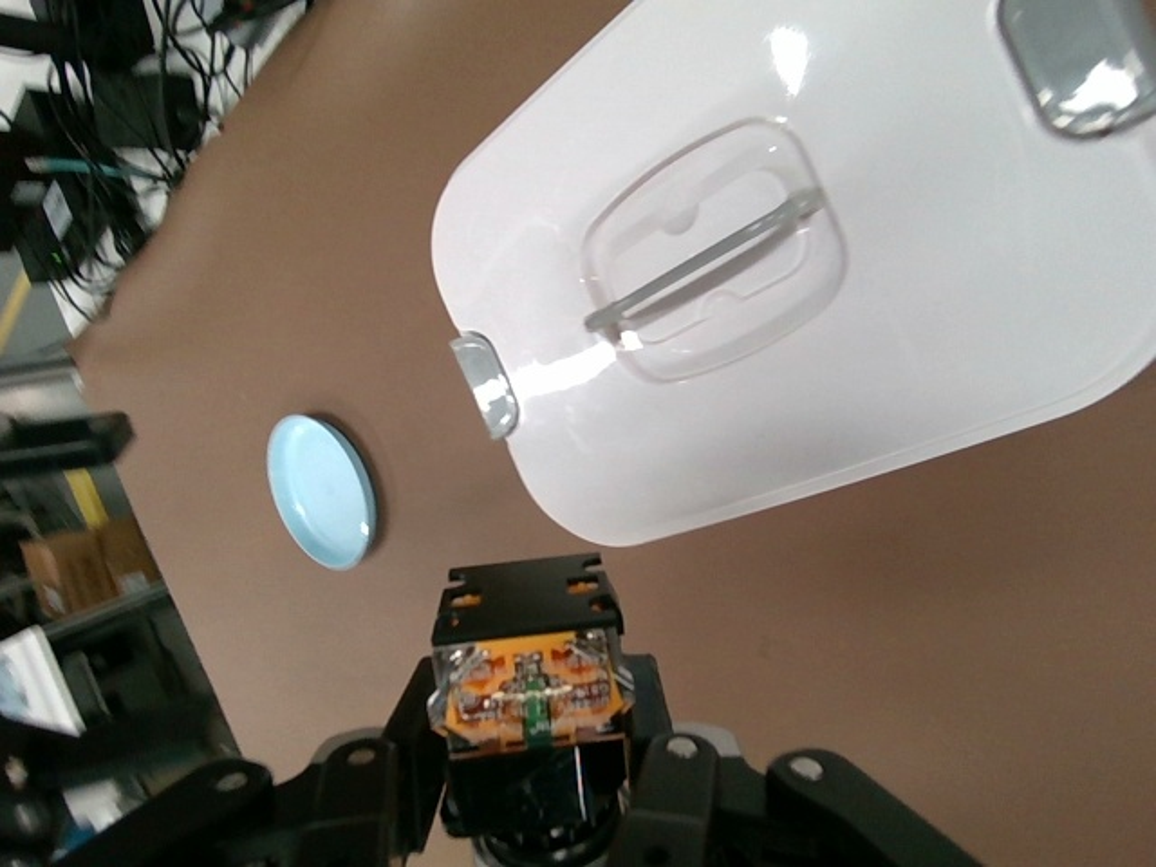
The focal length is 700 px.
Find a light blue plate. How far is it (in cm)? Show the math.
Pixel: (318, 479)
Endpoints: (297, 416), (347, 567)
Span in pixels = √((347 - 297)² + (567 - 416)²) = 159 px
Actual span ≈ 18.5 cm
Depth = focal length · actual span / span in pixels = 700 · 18.5 / 159 = 81.4 cm
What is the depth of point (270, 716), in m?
1.081
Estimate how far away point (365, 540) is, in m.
0.779
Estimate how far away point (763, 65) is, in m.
0.291
